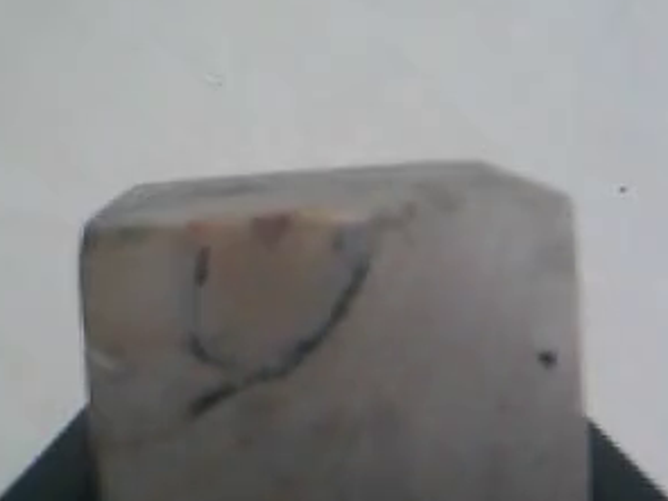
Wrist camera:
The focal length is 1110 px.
Question: Can you see whether the smallest cube @ [336, 434] or pixel [44, 78] is farther from the camera?
a: the smallest cube @ [336, 434]
b: pixel [44, 78]
Answer: b

Question: In this picture, how far from the camera is pixel [388, 486]?
a: 8.5 cm
b: 14.2 cm
Answer: a

Question: I want to know how far pixel [352, 69] is from the camera.
a: 11.6 cm
b: 20.9 cm
Answer: b

Question: distance from camera to pixel [363, 345]?
a: 15.3 cm
b: 8.5 cm
Answer: b

Question: i need the depth for pixel [580, 53]
a: 14.2 cm
b: 49.1 cm
c: 32.5 cm
d: 21.5 cm
Answer: d

Question: What's the depth of pixel [619, 193] in this frame?
a: 21.9 cm
b: 40.5 cm
Answer: a

Question: the camera and pixel [619, 286] more than 14 cm apart?
a: Yes
b: No
Answer: a

